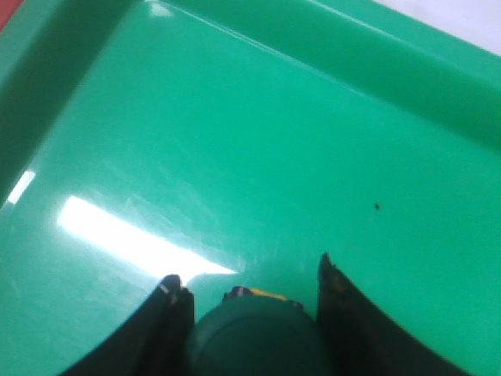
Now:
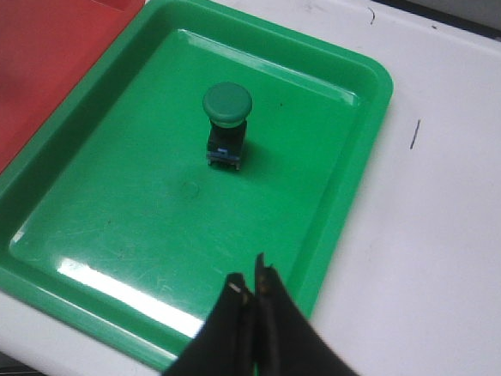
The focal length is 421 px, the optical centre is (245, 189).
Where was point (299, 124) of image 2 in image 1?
[414, 263]
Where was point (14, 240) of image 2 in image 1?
out of view
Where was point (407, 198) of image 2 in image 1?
out of view
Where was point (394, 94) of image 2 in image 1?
out of view
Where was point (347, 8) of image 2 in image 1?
out of view
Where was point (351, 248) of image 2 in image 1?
out of view
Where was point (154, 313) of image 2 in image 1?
out of view
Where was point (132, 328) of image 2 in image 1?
out of view
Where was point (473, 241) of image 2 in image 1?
out of view
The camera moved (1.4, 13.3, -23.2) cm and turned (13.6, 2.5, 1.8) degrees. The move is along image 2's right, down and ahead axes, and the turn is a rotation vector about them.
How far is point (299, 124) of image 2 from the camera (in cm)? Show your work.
Match in image 1: (414, 263)
Lens distortion: small
Corrected for the turn = (414, 263) rotated by (-13.6, -2.5, -1.8) degrees = (408, 365)
Shift in y = 365 - 124 = 241 px
Pixels from centre = 365 - 189 = 176 px
Depth = (focal length · move down - pixels from centre · move ahead) / shift = (421 · 13.3 - 176 · (-23.2)) / 241 = (5599.3 - (-4083.2)) / 241 = 9682.5 / 241 = 40.2 cm
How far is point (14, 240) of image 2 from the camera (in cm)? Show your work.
Match in image 1: out of view, so can't triangulate
Depth ≈ 33.1 cm
